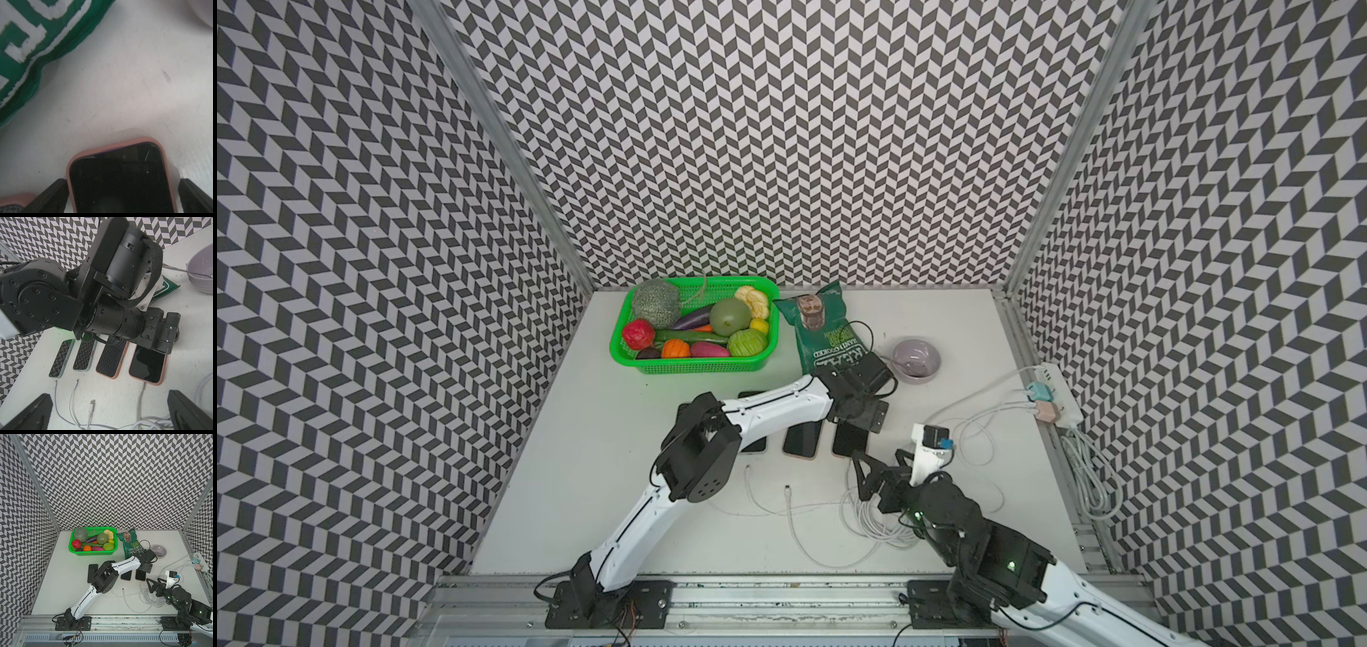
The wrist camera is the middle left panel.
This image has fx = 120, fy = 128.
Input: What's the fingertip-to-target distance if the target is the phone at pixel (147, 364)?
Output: approx 18.4 cm
